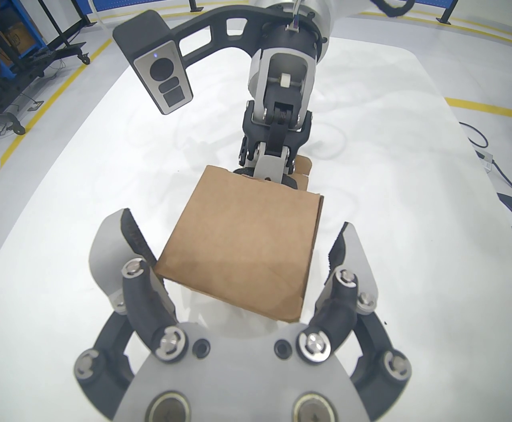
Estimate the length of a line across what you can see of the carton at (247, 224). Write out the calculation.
Real span ≈ 8.0 cm
Edges: (187, 203), (313, 247)
Apparent span = √((313 - 187)² + (247 - 203)²) = 133 px
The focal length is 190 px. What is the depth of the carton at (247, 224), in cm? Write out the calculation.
Distance = focal length · real span / apparent span = 190 · 8.0 / 133 = 11.4 cm
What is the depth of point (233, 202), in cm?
12.0
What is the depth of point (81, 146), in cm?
26.1
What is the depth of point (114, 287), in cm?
7.8
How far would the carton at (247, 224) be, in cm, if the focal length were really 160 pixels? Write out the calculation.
Distance = focal length · real span / apparent span = 160 · 8.0 / 133 = 9.6 cm
